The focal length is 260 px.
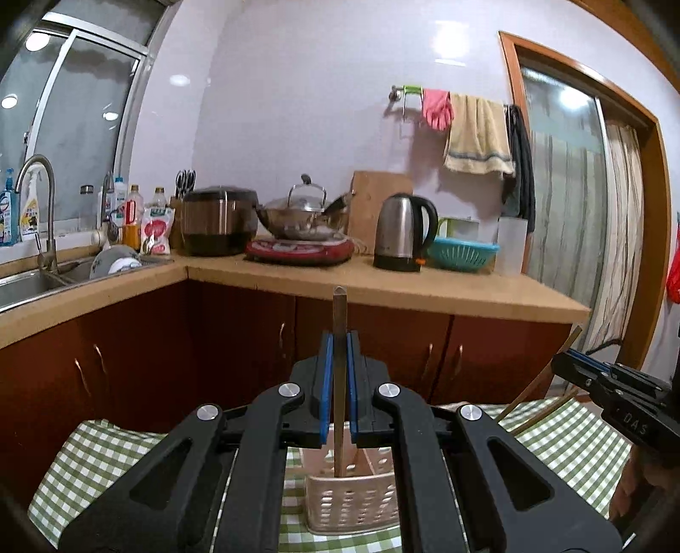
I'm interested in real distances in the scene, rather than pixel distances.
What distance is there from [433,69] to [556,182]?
3.096 ft

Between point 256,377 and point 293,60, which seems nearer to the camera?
point 256,377

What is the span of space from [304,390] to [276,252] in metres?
0.662

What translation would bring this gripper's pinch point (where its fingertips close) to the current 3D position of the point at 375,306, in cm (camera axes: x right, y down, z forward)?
(7.8, 3.4, 43.7)

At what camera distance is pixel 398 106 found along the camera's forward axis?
96.3cm

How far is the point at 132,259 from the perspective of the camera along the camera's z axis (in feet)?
1.955

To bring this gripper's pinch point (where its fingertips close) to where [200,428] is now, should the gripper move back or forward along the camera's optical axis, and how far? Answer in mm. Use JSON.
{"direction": "back", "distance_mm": 77}

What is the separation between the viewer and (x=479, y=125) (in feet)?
2.716

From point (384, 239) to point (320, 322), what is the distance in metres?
0.316

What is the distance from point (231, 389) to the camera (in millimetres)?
723

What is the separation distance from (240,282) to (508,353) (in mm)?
692

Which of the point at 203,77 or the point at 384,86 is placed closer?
the point at 384,86

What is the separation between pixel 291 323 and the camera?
2.053 feet

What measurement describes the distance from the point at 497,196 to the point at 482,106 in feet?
1.301

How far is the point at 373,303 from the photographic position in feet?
1.830

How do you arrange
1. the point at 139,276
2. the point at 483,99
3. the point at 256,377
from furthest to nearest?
the point at 483,99, the point at 256,377, the point at 139,276

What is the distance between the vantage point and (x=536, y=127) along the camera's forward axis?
102.6 centimetres

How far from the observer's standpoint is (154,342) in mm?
545

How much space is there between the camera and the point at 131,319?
0.473 meters

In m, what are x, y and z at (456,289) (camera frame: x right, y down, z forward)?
(0.277, 0.035, 0.583)

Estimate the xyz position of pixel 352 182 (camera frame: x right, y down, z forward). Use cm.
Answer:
(5.1, -38.6, 105.3)

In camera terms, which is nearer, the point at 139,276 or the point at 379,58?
the point at 139,276

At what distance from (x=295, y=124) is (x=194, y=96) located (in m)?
0.718

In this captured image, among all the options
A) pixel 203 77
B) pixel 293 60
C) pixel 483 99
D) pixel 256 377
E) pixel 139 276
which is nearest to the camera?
pixel 139 276

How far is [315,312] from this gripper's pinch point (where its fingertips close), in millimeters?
479

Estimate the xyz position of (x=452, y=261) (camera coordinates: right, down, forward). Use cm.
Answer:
(36.9, -4.4, 81.0)

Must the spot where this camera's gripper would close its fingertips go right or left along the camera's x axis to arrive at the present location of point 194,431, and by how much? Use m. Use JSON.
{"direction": "left", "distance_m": 0.038}
